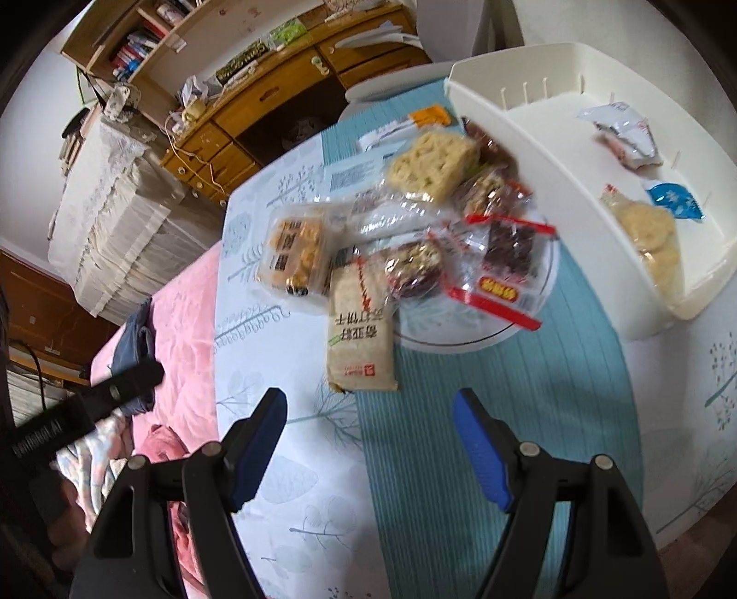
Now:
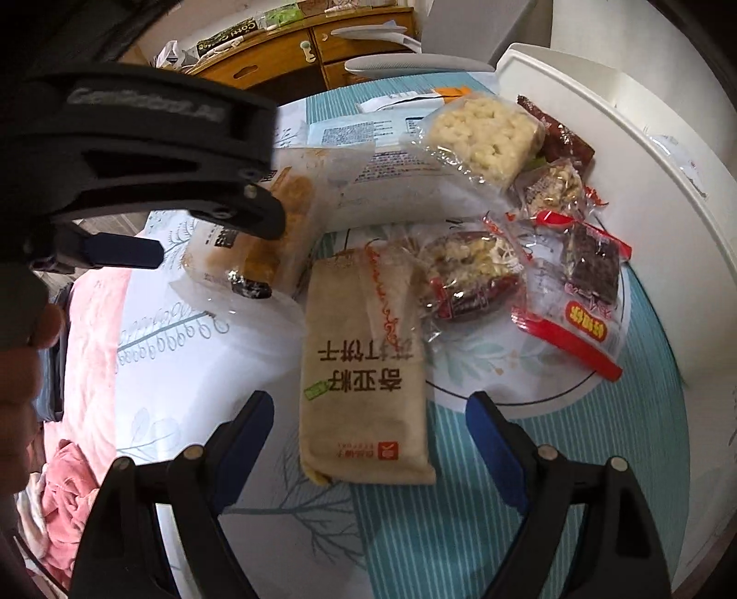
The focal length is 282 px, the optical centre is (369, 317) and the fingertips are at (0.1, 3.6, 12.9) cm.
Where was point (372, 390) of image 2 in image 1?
[362, 338]
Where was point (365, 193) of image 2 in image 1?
[359, 222]
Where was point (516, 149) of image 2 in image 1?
[443, 176]
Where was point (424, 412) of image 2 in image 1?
[391, 349]
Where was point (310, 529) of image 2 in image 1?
[334, 424]
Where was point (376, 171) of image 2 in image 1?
[363, 205]
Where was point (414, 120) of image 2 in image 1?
[388, 157]
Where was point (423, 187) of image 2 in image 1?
[391, 213]
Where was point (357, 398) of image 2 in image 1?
[354, 343]
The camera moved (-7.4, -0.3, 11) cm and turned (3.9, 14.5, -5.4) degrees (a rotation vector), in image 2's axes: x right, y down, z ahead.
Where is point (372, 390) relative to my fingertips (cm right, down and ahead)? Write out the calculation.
In image 1: (362, 338)
Lens distortion: small
With the camera's turn undone = (362, 338) rotated by (-3.9, -14.5, 5.4) degrees = (285, 354)
Parallax in x = 285 - 372 = -87 px
Pixels from centre = 285 - 369 = -84 px
Depth = (focal length * move right - pixels from centre * move ahead) / parallax = (282 * (-7.4) - (-84) * 11) / (-87) = (-2086.8 - (-924)) / (-87) = -1162.8 / (-87) = 13.4 cm
Right of the camera = (x - centre x) * depth / focal length = (372 - 369) * 13.4 / 282 = 0.1 cm
Down from the camera = (y - centre y) * depth / focal length = (390 - 317) * 13.4 / 282 = 3.5 cm
From the fingertips = (right, down, depth) - fingertips = (0.1, 3.5, 13.4) - (0.1, 3.6, 12.9) = (0.0, -0.1, 0.5) cm
If I closed now, would that point be between the fingertips? yes
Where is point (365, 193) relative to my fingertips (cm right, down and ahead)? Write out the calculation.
In image 1: (359, 222)
Lens distortion: small
With the camera's turn undone = (359, 222) rotated by (-3.9, -14.5, 5.4) degrees = (295, 236)
Parallax in x = 295 - 365 = -70 px
Pixels from centre = 295 - 369 = -74 px
Depth = (focal length * move right - pixels from centre * move ahead) / parallax = (282 * (-7.4) - (-74) * 11) / (-70) = (-2086.8 - (-814)) / (-70) = -1272.8 / (-70) = 18.2 cm
Right of the camera ~ -0.3 cm
Down from the camera ~ -8.6 cm
From the fingertips = (right, down, depth) - fingertips = (-0.3, -8.6, 18.2) - (0.1, 3.6, 12.9) = (-0.4, -12.2, 5.3) cm
If I closed now, would that point be between the fingertips? no
